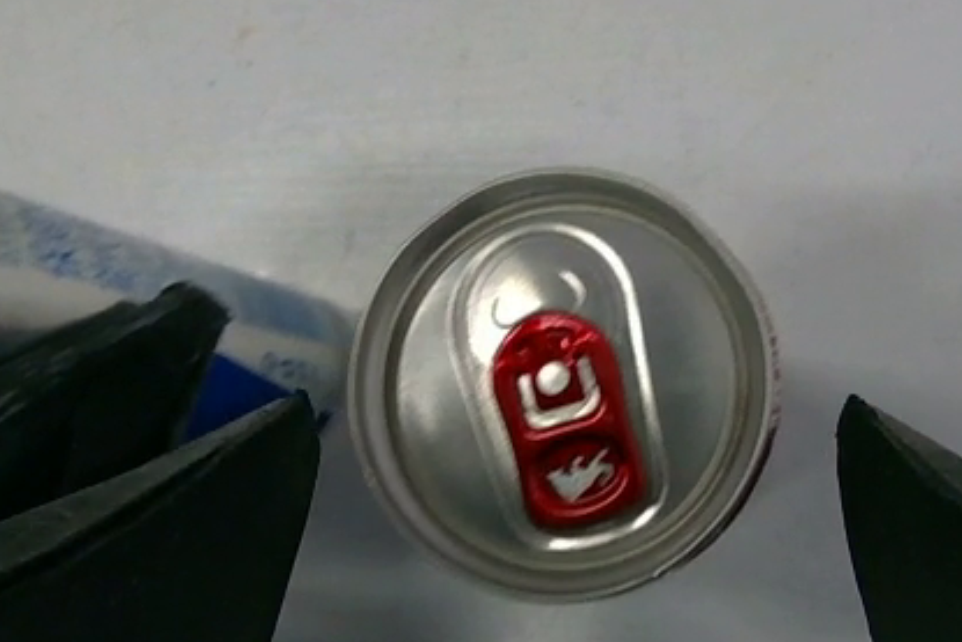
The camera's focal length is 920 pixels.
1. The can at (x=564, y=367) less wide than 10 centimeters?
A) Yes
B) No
A
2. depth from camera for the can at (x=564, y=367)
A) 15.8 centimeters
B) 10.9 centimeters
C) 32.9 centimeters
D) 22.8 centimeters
B
